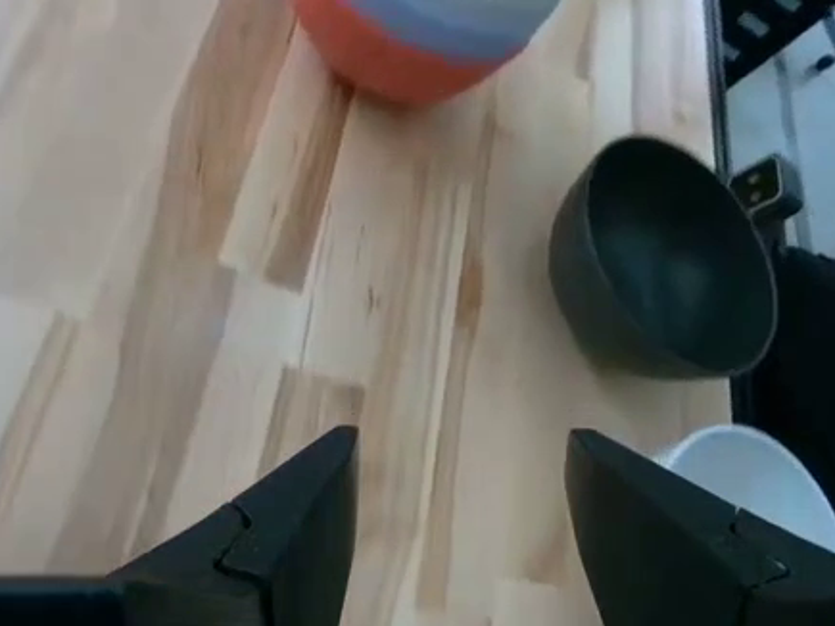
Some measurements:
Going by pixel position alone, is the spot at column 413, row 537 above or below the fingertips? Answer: In the camera image, the spot at column 413, row 537 is below the fingertips.
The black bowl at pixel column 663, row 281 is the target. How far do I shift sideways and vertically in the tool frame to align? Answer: You'd move 0.151 m right and 0.041 m down.
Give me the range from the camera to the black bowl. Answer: It's 0.409 m away.
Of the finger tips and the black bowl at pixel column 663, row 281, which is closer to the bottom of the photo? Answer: The finger tips are closer to the bottom edge than the black bowl at pixel column 663, row 281.
